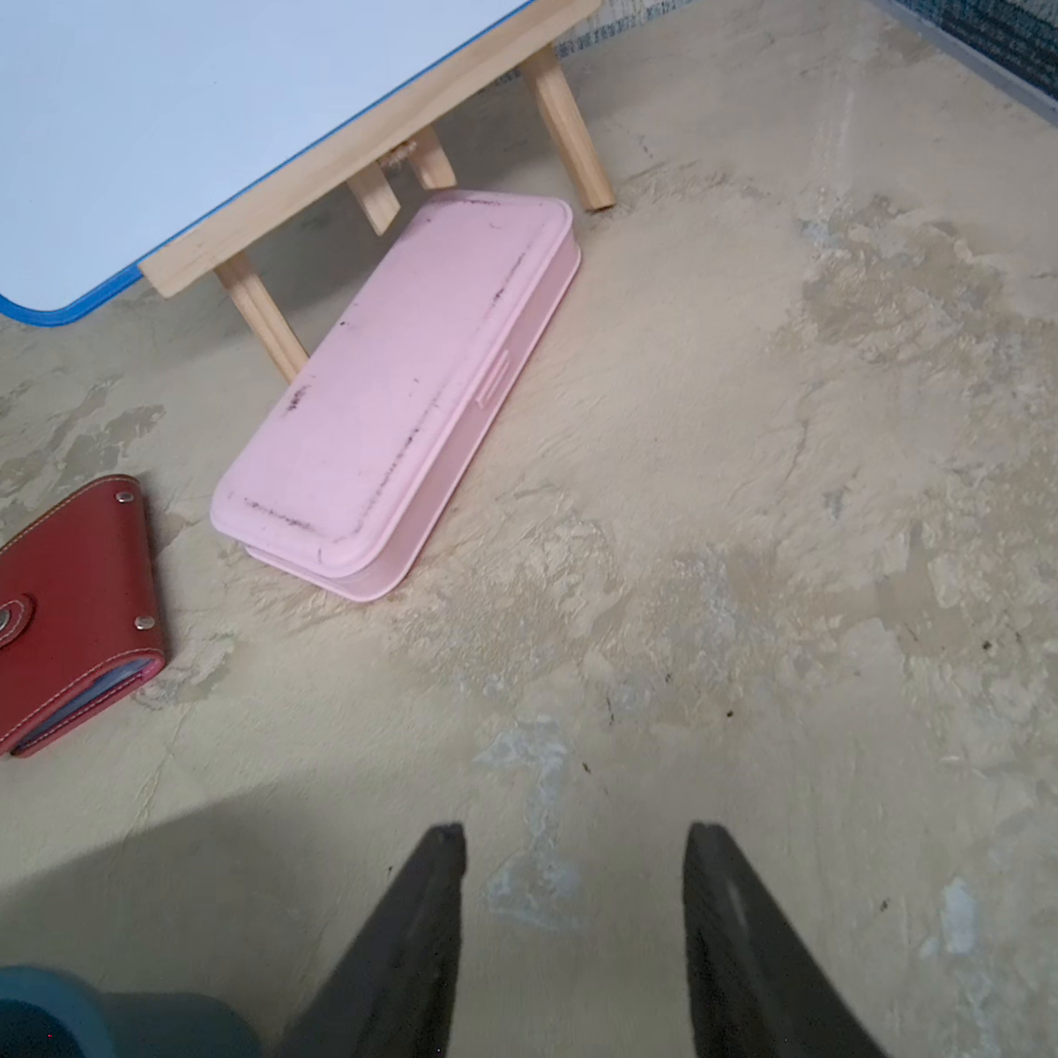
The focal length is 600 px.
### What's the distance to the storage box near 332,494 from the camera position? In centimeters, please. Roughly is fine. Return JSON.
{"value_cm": 23}

